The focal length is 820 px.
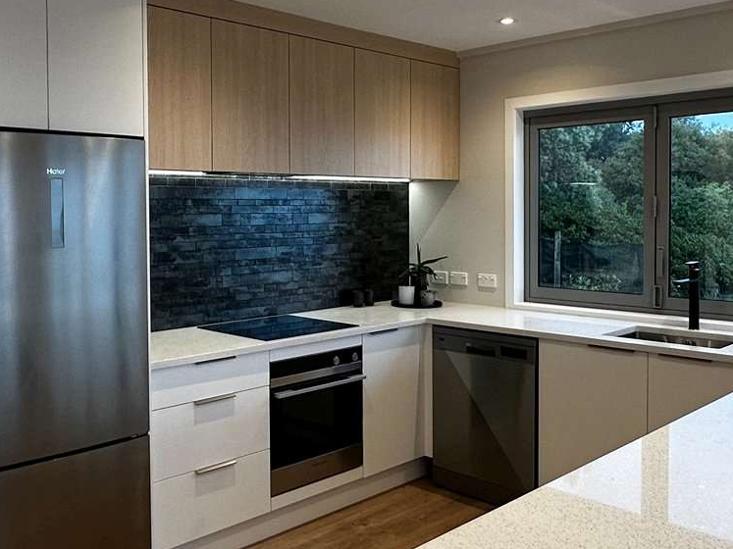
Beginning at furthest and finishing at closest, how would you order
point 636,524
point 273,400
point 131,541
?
1. point 273,400
2. point 131,541
3. point 636,524

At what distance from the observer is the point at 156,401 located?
9.22 feet

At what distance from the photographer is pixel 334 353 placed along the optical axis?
138 inches

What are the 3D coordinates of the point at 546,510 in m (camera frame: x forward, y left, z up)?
(1.43, -0.30, -0.40)

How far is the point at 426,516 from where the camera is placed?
367 cm

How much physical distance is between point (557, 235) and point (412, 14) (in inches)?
57.1

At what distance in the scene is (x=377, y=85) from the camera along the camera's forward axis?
13.2ft

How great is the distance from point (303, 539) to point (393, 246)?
6.09ft

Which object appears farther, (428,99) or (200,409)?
(428,99)

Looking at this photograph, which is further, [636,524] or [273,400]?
[273,400]

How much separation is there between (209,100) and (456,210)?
1.78m

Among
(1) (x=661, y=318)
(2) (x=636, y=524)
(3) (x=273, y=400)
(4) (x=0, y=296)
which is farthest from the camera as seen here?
(1) (x=661, y=318)

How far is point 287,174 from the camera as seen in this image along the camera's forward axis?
3659 mm

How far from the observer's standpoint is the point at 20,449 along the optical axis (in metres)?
2.34

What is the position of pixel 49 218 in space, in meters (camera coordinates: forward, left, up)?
(2.35, 0.95, 0.17)

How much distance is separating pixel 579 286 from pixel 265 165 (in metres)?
1.81

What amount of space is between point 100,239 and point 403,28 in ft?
6.67

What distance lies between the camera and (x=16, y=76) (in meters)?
2.33

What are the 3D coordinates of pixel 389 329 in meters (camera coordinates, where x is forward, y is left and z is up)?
(3.78, -0.09, -0.25)

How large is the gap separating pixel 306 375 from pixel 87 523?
1.12 meters

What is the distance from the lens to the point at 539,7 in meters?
3.53

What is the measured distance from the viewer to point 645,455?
5.78 ft
